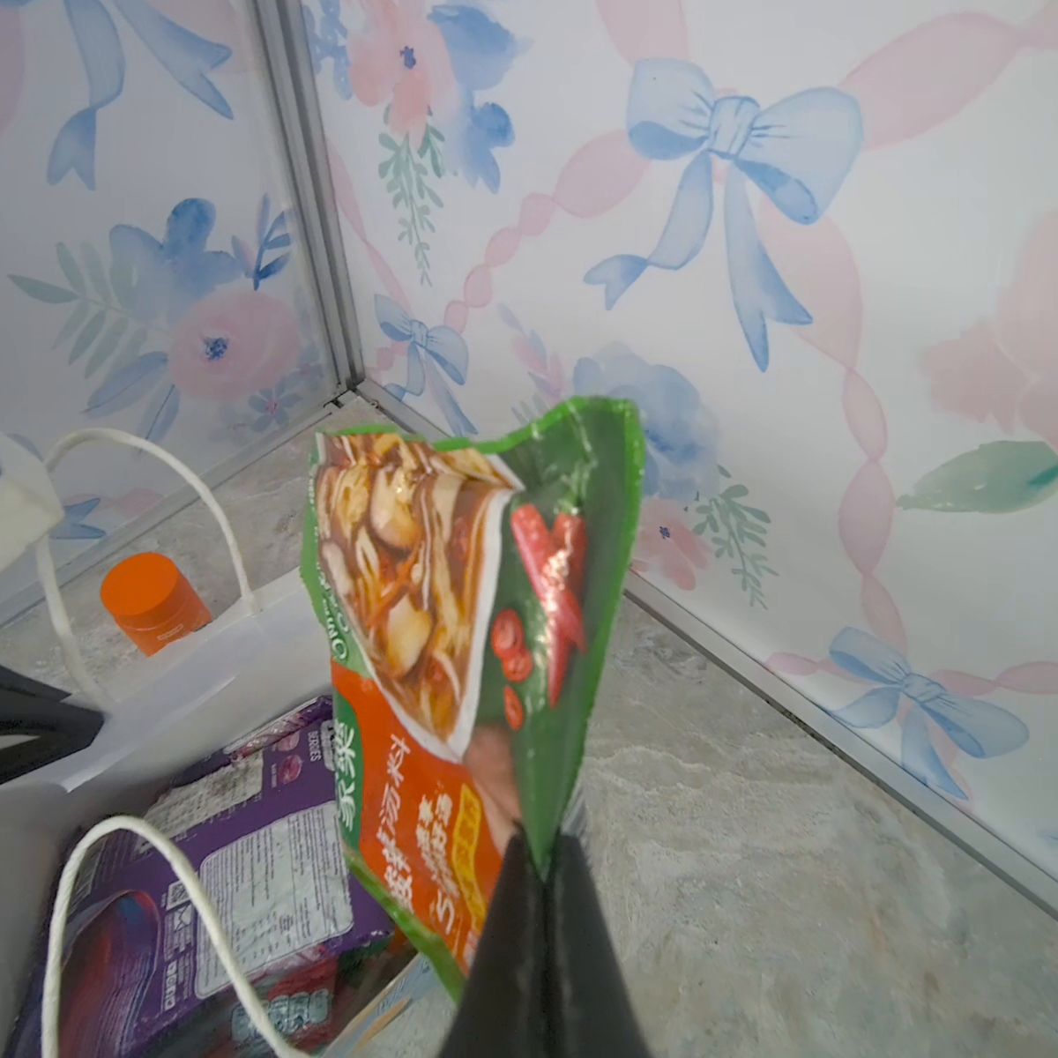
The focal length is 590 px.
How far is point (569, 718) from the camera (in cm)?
8.2
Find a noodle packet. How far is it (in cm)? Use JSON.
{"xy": [465, 545], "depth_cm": 9.3}
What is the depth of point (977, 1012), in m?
0.42
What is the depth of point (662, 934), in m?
0.43
